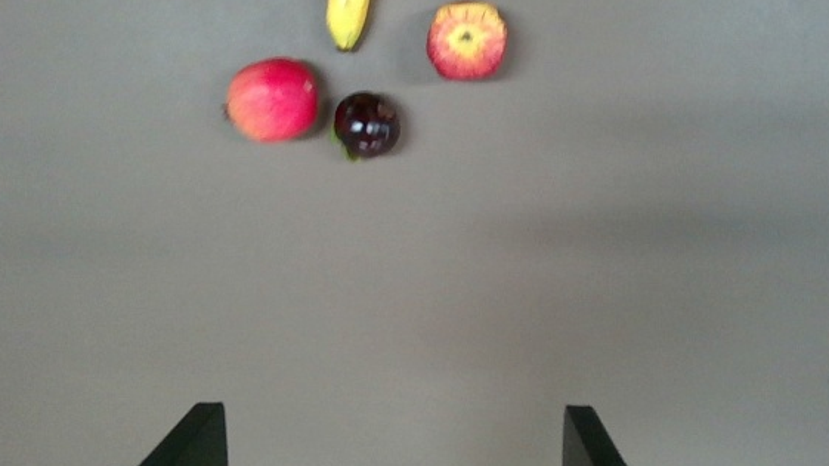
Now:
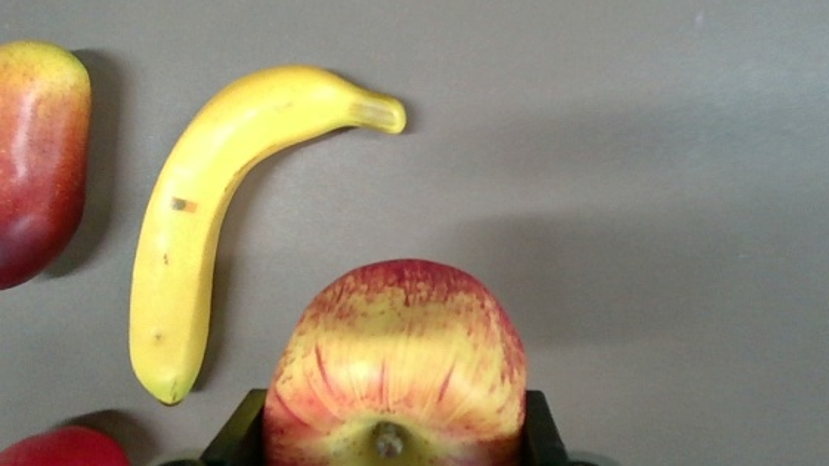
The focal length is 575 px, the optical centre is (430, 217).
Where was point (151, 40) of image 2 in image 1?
out of view
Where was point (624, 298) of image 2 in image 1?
[609, 19]
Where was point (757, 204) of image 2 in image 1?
out of view
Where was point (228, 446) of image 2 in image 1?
on the gripper
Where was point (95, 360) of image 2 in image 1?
[297, 28]
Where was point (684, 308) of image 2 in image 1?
[644, 30]
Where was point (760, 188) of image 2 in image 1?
out of view
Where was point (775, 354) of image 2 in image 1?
[693, 64]
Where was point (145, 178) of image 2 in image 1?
out of view
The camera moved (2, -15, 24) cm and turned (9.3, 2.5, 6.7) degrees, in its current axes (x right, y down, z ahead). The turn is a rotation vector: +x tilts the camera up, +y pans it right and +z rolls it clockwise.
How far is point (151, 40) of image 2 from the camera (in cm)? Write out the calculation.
Same point in image 1: out of view, so can't triangulate
Depth by eye ≈ 29.2 cm
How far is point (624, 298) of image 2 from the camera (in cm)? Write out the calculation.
Same point in image 1: (609, 19)
Lens distortion: small
Corrected for the turn = (609, 19) rotated by (-9.3, -2.5, -6.7) degrees = (557, 103)
Parallax in y = 103 - 298 = -195 px
Pixels from centre = 103 - 217 = -114 px
Depth = (focal length * move down - pixels from centre * move ahead) / parallax = (575 * (-15) - (-114) * 24) / (-195) = (-8625 - (-2736)) / (-195) = -5889 / (-195) = 30.2 cm
